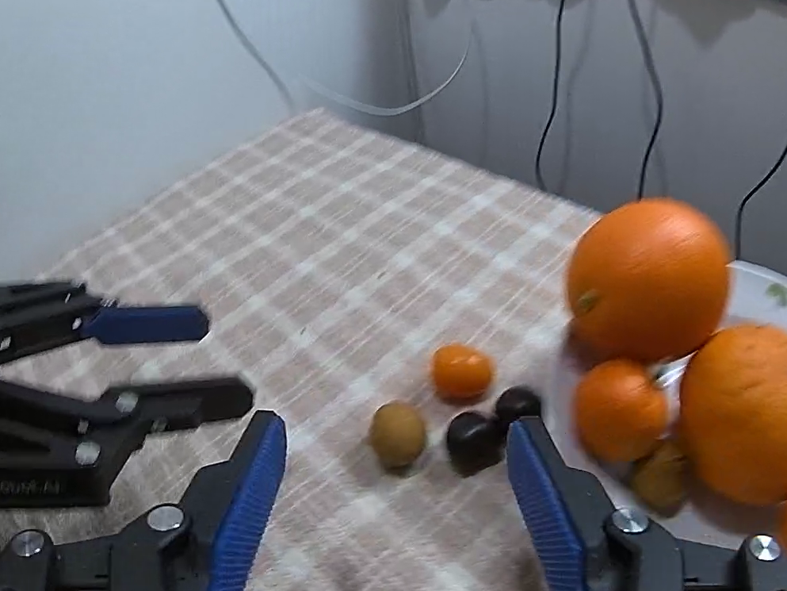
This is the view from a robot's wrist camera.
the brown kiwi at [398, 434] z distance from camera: 7.3 inches.
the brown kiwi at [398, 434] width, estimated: 0.9 inches.
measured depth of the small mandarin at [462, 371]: 8.4 inches.
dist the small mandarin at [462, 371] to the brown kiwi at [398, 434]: 1.7 inches.
